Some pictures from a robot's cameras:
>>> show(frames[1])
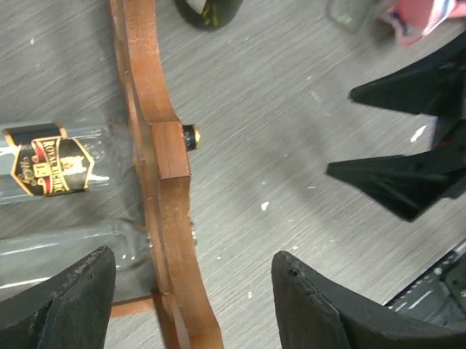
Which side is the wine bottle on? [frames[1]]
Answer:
Left.
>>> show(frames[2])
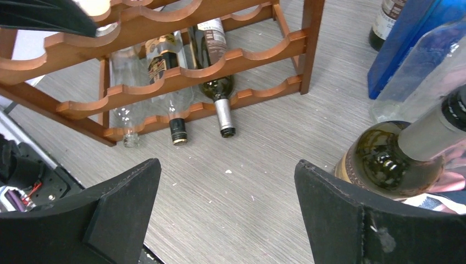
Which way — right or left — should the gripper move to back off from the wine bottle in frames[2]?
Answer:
Left.
